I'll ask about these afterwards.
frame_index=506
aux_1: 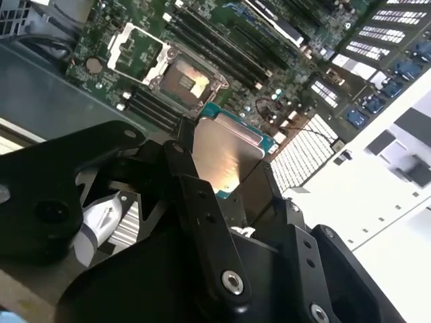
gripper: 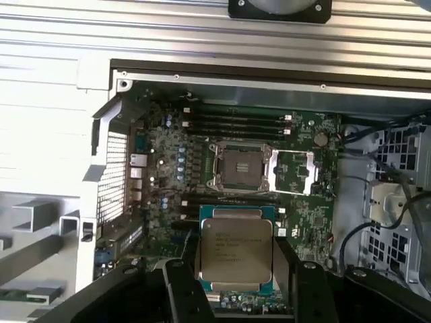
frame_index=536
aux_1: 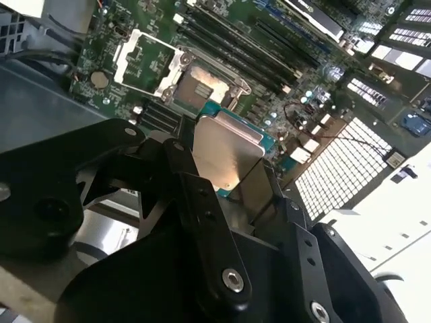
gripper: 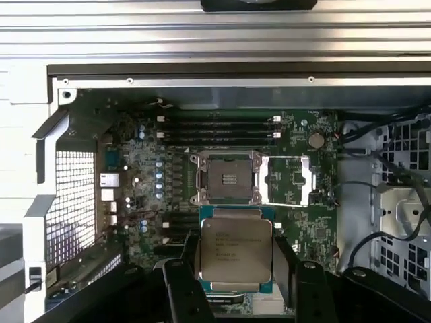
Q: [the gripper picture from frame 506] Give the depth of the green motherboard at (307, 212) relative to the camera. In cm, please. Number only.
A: 40.4
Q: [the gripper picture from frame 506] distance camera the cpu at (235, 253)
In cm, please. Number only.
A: 15.9
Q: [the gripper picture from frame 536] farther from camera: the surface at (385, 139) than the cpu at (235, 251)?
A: yes
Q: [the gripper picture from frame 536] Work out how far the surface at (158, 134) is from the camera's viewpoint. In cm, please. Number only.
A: 33.5
